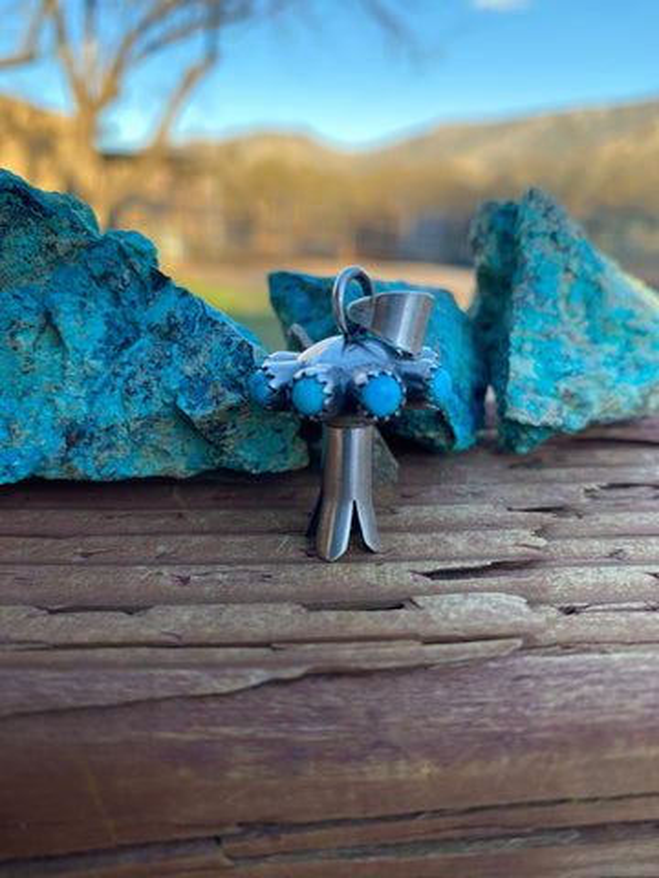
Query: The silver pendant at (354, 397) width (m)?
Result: 0.023 metres
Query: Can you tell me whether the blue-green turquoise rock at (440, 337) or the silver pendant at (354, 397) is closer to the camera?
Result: The silver pendant
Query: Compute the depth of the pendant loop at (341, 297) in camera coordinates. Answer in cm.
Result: 13.5 centimetres
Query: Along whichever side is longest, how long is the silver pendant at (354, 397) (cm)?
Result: 3.6 centimetres
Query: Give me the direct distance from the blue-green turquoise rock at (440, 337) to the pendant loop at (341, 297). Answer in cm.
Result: 4.2 centimetres
